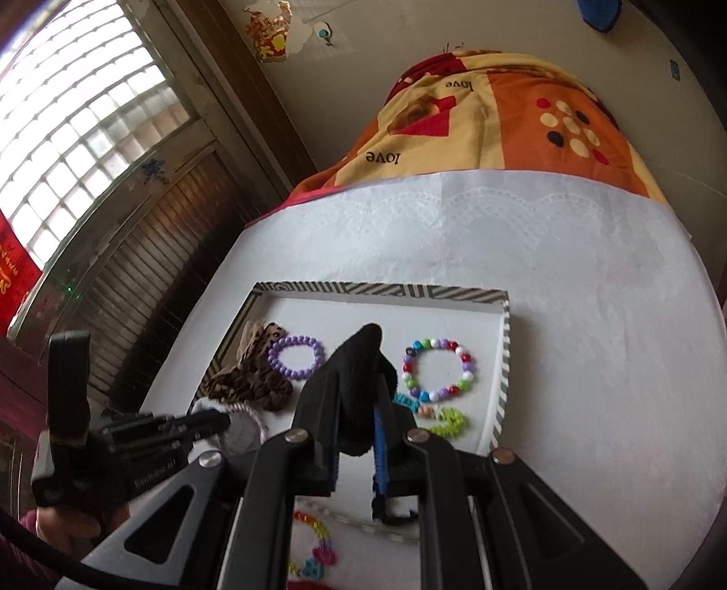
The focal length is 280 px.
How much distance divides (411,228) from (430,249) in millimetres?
39

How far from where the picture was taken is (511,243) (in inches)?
10.53

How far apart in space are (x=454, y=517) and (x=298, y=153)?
87.1 centimetres

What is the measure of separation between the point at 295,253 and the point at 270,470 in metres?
0.386

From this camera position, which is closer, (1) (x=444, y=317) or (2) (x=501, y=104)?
(1) (x=444, y=317)

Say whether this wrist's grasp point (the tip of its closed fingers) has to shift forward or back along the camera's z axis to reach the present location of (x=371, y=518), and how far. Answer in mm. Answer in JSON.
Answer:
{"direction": "forward", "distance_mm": 57}

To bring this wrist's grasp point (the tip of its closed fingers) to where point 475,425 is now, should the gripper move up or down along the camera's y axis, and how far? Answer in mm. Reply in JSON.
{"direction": "down", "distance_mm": 63}

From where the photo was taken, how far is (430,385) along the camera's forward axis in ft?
0.812

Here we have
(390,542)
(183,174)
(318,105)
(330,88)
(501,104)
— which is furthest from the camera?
(318,105)

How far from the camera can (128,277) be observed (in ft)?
1.434

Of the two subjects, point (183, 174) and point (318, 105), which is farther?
point (318, 105)

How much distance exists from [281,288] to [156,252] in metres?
0.354

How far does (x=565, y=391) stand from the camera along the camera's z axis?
0.620 feet

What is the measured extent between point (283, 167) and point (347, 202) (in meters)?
0.443

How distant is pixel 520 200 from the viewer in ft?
0.872

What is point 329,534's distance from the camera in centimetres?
19.1

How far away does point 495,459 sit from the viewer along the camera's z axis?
64 millimetres

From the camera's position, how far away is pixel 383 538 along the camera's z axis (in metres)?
0.176

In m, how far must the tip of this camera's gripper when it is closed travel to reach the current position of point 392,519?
0.146

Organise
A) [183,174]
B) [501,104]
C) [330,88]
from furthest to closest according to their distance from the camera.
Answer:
1. [330,88]
2. [183,174]
3. [501,104]

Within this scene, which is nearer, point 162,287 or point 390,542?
point 390,542

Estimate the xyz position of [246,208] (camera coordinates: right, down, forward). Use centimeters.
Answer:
(-28.0, -27.3, 67.4)

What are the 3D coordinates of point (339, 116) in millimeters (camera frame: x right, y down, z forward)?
(-32, -511, 604)

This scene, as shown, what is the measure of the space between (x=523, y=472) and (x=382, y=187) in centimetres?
38.1

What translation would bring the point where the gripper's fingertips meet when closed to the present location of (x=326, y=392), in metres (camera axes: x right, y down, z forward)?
(-0.011, -0.006, -0.028)

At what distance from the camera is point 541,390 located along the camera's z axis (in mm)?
200

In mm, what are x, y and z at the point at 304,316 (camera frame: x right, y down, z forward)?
(-62, 8, 360)
